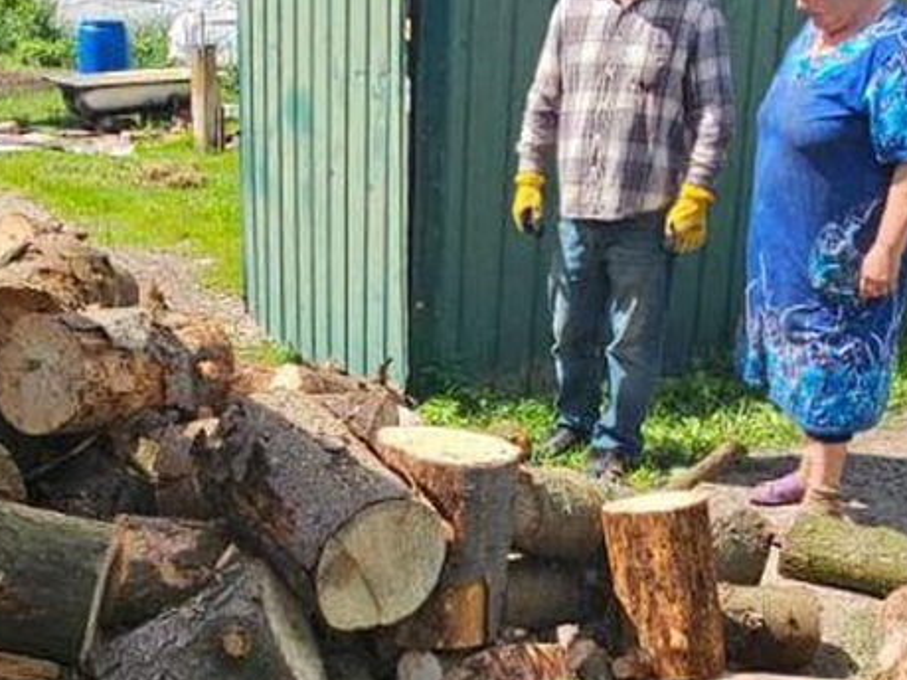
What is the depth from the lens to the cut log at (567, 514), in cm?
315.4
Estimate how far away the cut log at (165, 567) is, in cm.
263.3
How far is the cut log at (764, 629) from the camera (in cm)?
313.5
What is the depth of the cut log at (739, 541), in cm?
340.8
